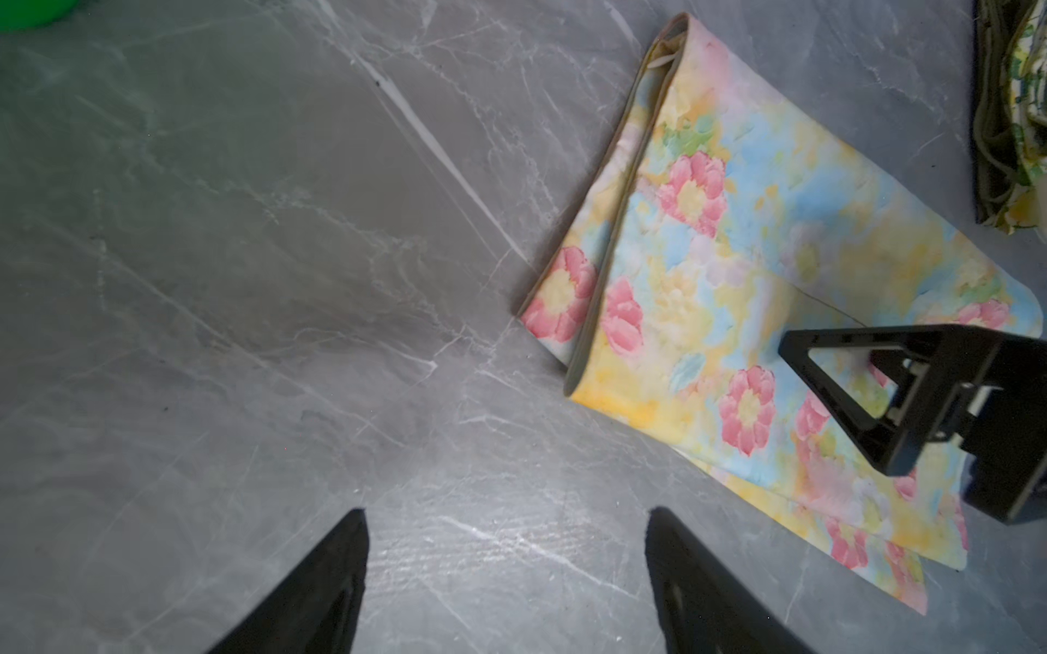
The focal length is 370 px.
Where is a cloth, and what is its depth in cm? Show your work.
Location: (743, 232)
Edge pixels: (706, 471), (888, 175)
Size in pixels = √((888 - 706)² + (471 - 175)²) = 347 px
True size ≈ 21.8 cm
Depth = focal length × true size / size in pixels = 370 × 21.8 / 347 = 23.2 cm
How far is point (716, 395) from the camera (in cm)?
20.9
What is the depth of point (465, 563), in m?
0.175
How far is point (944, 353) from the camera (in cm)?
15.6
